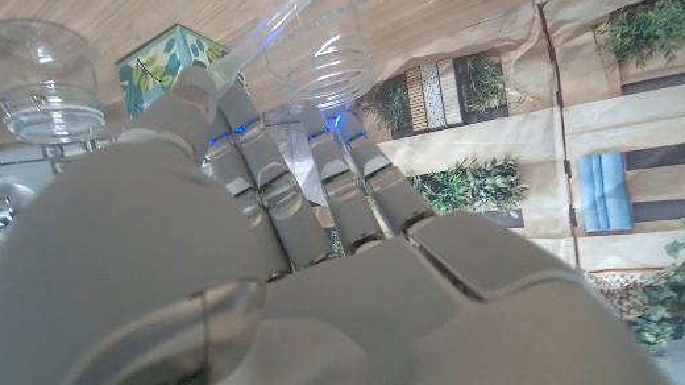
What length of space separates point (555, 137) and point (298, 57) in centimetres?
49.1

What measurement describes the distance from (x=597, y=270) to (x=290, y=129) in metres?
0.639

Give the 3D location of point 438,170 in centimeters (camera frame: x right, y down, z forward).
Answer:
(18.5, -4.0, 60.8)

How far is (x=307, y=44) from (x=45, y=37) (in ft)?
0.823

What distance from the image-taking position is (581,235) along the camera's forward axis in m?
0.540

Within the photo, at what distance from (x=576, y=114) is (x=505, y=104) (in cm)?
10.2

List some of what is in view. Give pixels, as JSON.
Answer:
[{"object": "pipette", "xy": [293, 7]}]

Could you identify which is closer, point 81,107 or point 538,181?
point 81,107

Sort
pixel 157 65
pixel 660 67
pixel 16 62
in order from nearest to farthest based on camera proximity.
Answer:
pixel 16 62 < pixel 157 65 < pixel 660 67

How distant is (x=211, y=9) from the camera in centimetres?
30.4

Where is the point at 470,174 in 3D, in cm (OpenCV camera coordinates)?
(24.2, -3.2, 59.4)

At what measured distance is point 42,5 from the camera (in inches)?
9.01

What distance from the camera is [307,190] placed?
0.731m

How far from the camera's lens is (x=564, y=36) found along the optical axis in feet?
1.749

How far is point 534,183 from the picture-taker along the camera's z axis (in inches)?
21.89

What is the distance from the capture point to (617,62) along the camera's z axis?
20.07 inches

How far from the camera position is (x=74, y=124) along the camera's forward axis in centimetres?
27.9
